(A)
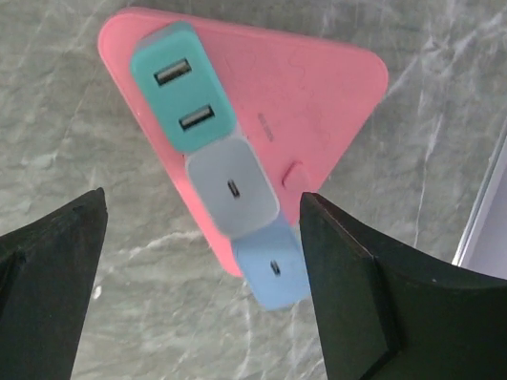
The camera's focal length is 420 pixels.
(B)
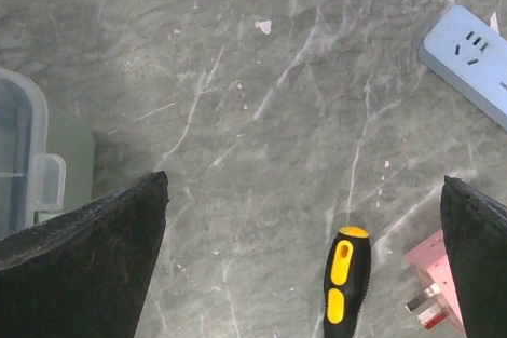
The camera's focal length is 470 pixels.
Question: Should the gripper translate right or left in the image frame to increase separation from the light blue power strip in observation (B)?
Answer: left

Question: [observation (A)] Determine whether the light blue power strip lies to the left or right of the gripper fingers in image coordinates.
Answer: left

